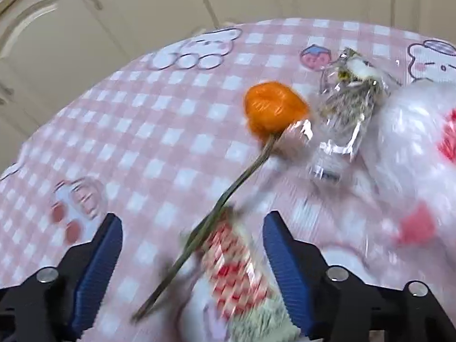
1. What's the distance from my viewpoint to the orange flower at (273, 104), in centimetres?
Roughly 12.9 centimetres.
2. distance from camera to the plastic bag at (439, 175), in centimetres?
Roughly 8.2 centimetres.
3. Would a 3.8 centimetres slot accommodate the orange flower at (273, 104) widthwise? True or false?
True.
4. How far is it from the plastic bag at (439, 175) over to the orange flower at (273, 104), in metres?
Roughly 0.080 metres.
